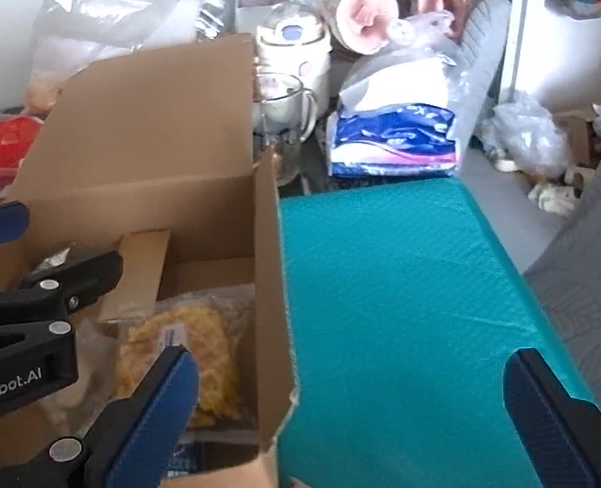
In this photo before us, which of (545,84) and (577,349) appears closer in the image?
(577,349)

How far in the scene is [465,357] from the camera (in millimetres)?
321

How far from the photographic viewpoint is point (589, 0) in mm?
1426

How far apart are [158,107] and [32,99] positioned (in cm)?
23.6

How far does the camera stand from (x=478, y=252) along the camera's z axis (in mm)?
399

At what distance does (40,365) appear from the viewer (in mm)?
118

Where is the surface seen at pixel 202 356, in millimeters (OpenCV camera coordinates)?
(-58, 65, 265)

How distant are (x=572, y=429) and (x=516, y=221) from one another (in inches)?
68.11

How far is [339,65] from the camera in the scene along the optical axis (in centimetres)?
58.2

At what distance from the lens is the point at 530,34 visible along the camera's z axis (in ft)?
5.457

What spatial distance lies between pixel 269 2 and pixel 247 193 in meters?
0.486

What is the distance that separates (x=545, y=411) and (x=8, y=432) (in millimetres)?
354

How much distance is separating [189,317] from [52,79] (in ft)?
1.389

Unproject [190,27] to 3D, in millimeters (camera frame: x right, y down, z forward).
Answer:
(-143, -266, 531)

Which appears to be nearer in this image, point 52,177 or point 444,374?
point 444,374

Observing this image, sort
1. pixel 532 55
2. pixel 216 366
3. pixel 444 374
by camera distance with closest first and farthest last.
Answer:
pixel 216 366 < pixel 444 374 < pixel 532 55

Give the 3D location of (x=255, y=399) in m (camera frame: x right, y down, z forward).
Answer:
(-0.027, 0.087, 0.254)

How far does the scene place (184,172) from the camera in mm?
366

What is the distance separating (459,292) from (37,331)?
0.324 m

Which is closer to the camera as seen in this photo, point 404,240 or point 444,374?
point 444,374

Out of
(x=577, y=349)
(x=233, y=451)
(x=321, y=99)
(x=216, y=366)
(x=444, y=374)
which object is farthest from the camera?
(x=321, y=99)

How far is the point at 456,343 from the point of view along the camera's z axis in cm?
33.2

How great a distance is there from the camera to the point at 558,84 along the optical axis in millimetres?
1817
